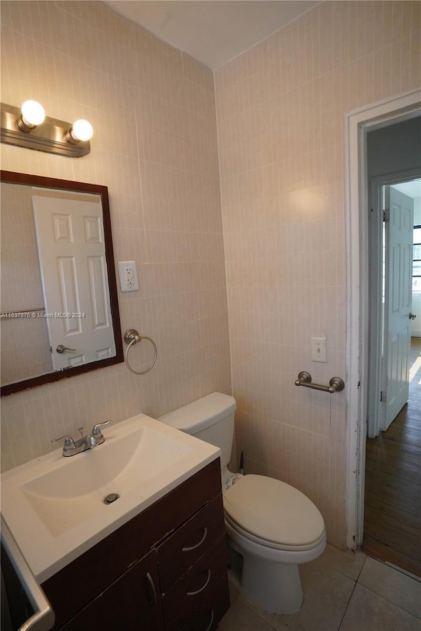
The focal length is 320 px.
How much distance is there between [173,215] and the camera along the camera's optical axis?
1552 mm

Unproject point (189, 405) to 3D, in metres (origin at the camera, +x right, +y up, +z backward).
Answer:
(-0.11, -0.46, -1.64)

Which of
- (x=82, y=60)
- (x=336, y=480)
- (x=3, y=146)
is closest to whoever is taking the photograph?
(x=3, y=146)

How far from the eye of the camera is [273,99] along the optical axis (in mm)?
1522

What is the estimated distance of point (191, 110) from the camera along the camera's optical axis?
1607 millimetres

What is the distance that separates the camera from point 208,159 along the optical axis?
1.72 meters

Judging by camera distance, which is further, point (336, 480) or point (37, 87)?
point (336, 480)

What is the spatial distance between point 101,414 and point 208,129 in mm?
1516

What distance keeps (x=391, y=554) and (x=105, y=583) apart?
4.79ft

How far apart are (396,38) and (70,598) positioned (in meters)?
2.03

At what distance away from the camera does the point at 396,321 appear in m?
2.64

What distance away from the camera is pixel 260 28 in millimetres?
1433

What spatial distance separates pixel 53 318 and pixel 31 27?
0.97 meters

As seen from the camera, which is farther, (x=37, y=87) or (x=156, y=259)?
(x=156, y=259)

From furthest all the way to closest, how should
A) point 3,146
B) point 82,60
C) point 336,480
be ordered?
point 336,480, point 82,60, point 3,146

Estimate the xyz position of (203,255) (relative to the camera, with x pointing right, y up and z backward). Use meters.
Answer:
(-0.04, 0.32, -1.71)

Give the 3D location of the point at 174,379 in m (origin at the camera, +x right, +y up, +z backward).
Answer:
(-0.18, -0.32, -1.60)

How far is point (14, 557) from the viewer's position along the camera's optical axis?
655 millimetres

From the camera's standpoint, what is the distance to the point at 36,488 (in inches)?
40.4

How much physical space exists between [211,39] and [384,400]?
2.65 meters

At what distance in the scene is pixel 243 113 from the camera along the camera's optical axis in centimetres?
164

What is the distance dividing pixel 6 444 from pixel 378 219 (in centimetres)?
254

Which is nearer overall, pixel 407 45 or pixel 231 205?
pixel 407 45
